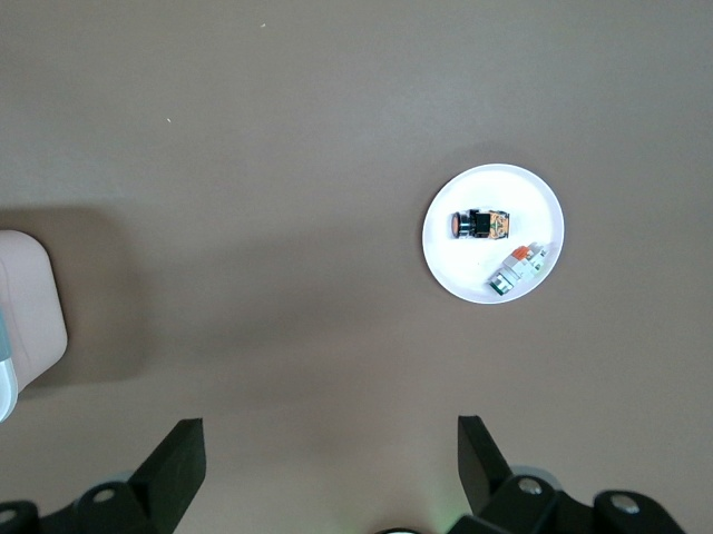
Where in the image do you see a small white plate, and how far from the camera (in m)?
(446, 261), 0.583 m

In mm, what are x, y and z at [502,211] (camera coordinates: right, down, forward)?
(187, -74, 559)

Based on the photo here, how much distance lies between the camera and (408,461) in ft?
2.160

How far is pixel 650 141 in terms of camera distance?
1.809ft

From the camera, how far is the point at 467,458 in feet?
0.445

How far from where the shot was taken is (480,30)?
1.717 ft

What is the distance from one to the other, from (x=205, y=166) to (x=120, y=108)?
0.126 meters

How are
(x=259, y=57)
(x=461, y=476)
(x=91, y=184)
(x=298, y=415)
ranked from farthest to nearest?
(x=298, y=415) > (x=91, y=184) > (x=259, y=57) > (x=461, y=476)

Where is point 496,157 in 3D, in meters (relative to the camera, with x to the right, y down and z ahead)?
(0.178, -0.145, 0.558)

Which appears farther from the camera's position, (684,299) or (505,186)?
(684,299)

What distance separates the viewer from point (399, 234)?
58.1cm

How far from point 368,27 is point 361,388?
0.484 metres

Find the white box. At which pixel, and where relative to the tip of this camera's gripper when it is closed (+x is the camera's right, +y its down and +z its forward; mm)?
(28,318), offset (-391, 1, 355)

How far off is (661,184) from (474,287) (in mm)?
279

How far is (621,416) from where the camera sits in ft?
2.101

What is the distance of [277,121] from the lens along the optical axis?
1.799ft

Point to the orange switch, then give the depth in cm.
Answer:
[479,224], 54.7 cm

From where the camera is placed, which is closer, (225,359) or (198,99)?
(198,99)

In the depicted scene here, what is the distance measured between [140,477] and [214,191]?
499 mm

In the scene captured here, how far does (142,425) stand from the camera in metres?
0.646
